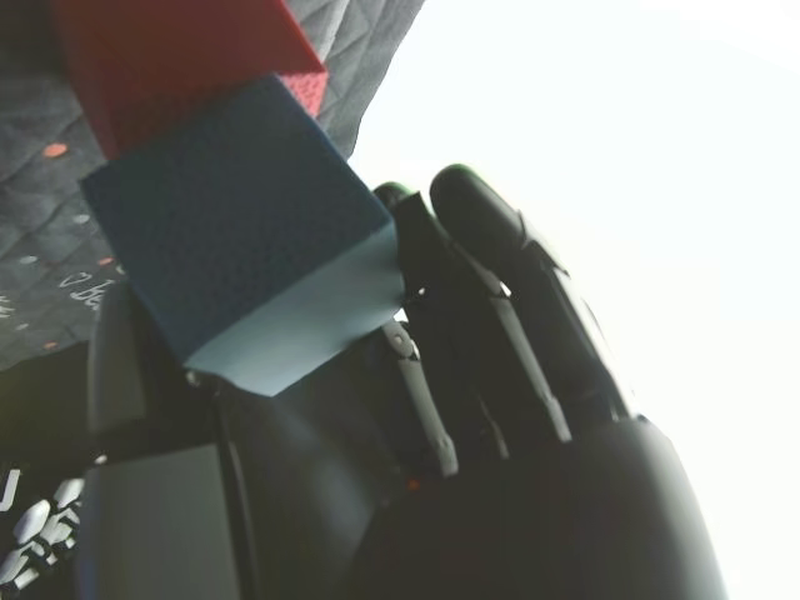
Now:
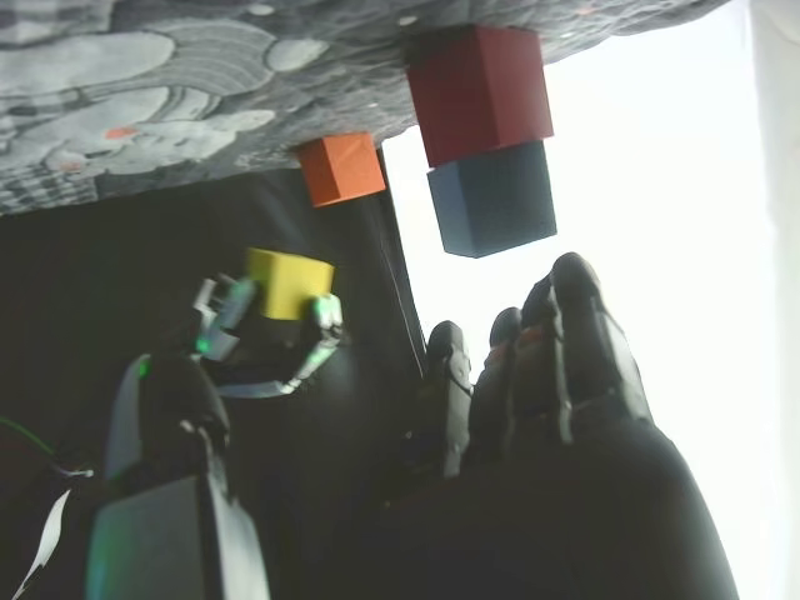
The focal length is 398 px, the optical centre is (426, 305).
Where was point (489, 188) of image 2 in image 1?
[160, 190]
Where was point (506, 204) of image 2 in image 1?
[211, 214]
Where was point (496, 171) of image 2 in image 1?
[171, 149]
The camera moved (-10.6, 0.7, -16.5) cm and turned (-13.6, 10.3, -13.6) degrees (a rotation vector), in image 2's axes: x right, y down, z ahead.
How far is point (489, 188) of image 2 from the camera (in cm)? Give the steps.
In image 1: (160, 190)
Lens distortion: small
Corrected for the turn = (160, 190) rotated by (13.6, -10.3, 13.6) degrees = (52, -44)
Disparity in x = 52 - 489 = -437 px
Pixels from centre = 52 - 426 = -374 px
Depth = (focal length * move right - pixels from centre * move ahead) / disparity = (398 * (-10.6) - (-374) * (-16.5)) / (-437) = (-4218.8 - 6171) / (-437) = -10389.8 / (-437) = 23.8 cm
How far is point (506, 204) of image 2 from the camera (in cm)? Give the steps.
In image 1: (211, 214)
Lens distortion: small
Corrected for the turn = (211, 214) rotated by (13.6, -10.3, 13.6) degrees = (124, 15)
Disparity in x = 124 - 506 = -382 px
Pixels from centre = 124 - 426 = -302 px
Depth = (focal length * move right - pixels from centre * move ahead) / disparity = (398 * (-10.6) - (-302) * (-16.5)) / (-382) = (-4218.8 - 4983) / (-382) = -9201.8 / (-382) = 24.1 cm
